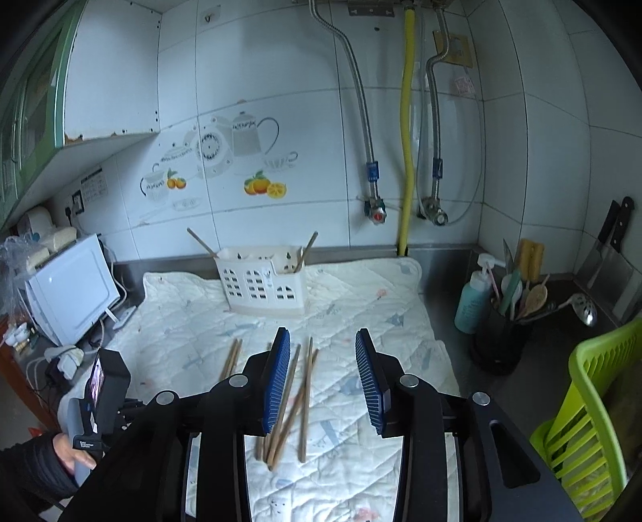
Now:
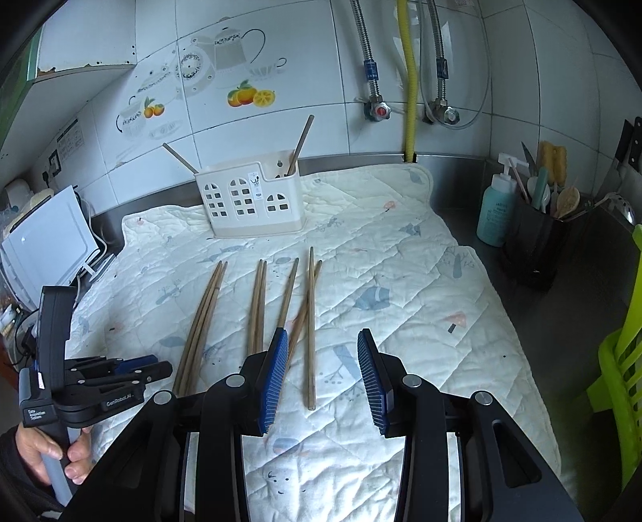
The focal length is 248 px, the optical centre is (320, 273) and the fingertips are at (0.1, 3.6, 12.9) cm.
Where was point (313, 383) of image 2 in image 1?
[305, 445]
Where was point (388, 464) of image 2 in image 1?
[350, 500]
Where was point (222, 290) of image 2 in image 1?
[238, 366]
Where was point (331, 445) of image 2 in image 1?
[313, 485]
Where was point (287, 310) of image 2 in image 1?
[290, 389]
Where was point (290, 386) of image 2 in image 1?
[289, 445]
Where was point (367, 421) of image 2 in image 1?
[338, 471]
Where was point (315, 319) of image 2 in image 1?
[310, 398]
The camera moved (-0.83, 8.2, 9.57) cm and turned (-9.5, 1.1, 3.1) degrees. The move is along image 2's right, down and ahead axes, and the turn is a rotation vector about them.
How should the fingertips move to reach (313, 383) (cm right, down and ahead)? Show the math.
Same point in image 1: (305, 445)
Lens distortion: too large to triangulate
Depth by eye ~ 20.6 cm
Right of the camera ~ -0.6 cm
Down from the camera ~ 9.8 cm
From the fingertips = (right, down, depth) - fingertips = (-0.6, 9.8, 20.6) - (0.1, 3.6, 12.9) = (-0.7, 6.2, 7.7) cm
Would the fingertips close on that exact spot? no
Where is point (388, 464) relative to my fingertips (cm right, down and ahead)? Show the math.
Same point in image 1: (350, 500)
Lens distortion: large, but it has little effect on this depth
Corrected for the turn = (350, 500) rotated by (9.5, -1.1, -3.1) degrees = (352, 432)
Parallax in x = 352 - 388 = -36 px
Pixels from centre = 352 - 320 = 32 px
Depth = (focal length * move right - pixels from centre * move ahead) / parallax = (248 * (-0.83) - 32 * 9.57) / (-36) = (-205.84 - 306.24) / (-36) = -512.08 / (-36) = 14.2 cm
Right of the camera ~ 5.2 cm
Down from the camera ~ 14.6 cm
From the fingertips = (right, down, depth) - fingertips = (5.2, 14.6, 14.2) - (0.1, 3.6, 12.9) = (5.1, 11.0, 1.3) cm
Would the fingertips close on that exact spot? no
